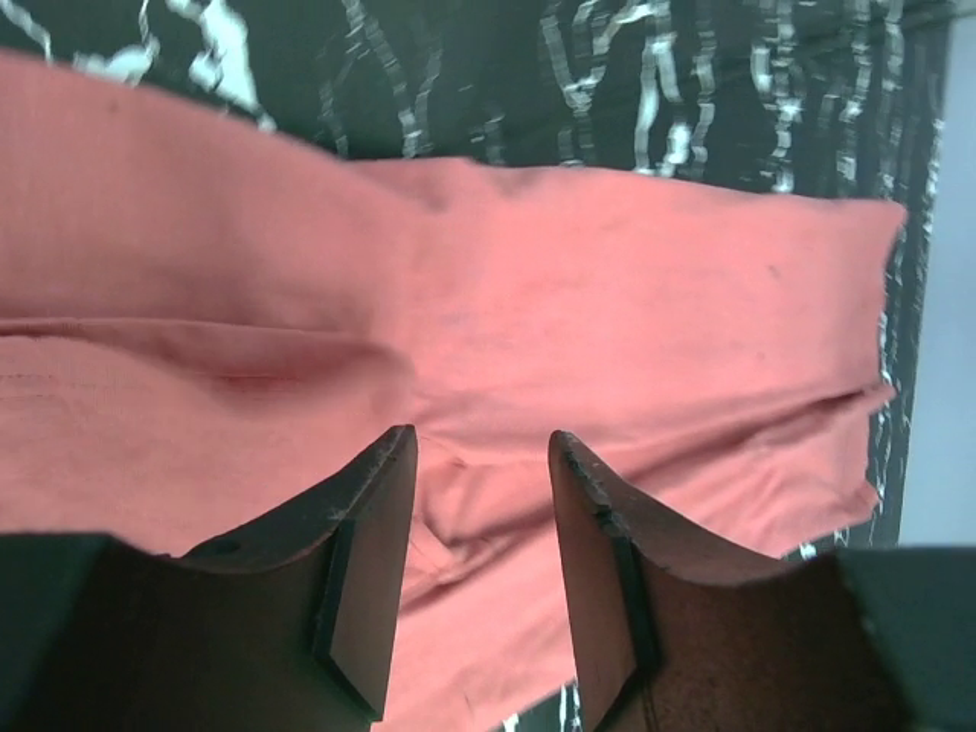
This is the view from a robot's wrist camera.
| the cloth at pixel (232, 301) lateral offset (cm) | left: 7.6 |
